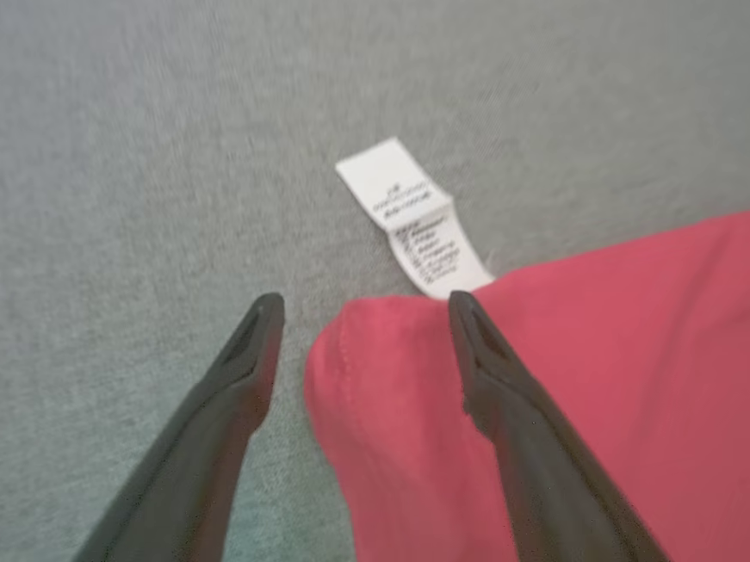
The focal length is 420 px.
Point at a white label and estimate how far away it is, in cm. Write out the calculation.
Position in the image: (417, 218)
Edges: (387, 240), (451, 197)
Size in pixels = √((451 - 387)² + (240 - 197)²) = 77 px
Physical size ≈ 2.9 cm
Depth = focal length × physical size / size in pixels = 420 × 2.9 / 77 = 15.8 cm
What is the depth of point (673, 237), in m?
0.155
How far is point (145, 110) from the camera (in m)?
0.154
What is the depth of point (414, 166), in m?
0.156
